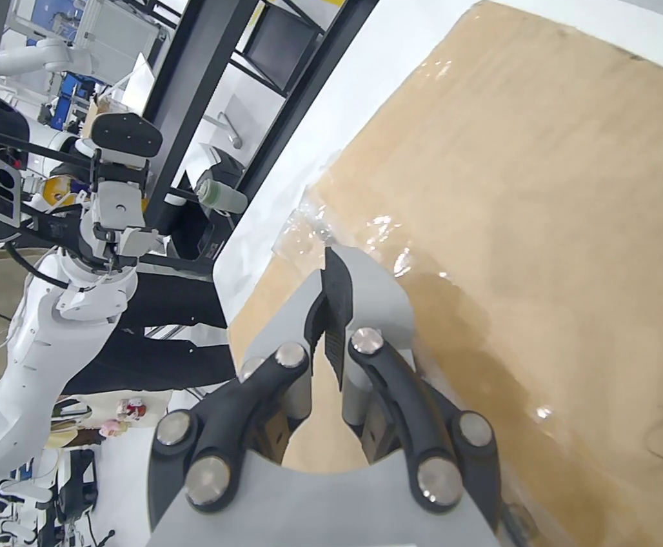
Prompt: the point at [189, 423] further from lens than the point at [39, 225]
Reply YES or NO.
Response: NO

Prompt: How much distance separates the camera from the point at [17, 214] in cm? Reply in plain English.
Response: From where the picture was taken, the point at [17, 214] is about 25.8 centimeters away.

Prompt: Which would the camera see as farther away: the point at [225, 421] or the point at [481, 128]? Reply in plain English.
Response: As for the point at [225, 421] and the point at [481, 128], the farther away is the point at [481, 128].

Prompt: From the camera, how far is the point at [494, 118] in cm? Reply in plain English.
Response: In this image, the depth of the point at [494, 118] is roughly 10.5 centimeters.

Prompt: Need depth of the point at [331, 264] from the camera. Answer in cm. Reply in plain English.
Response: As far as I can tell, the point at [331, 264] is 11.1 centimeters from the camera.

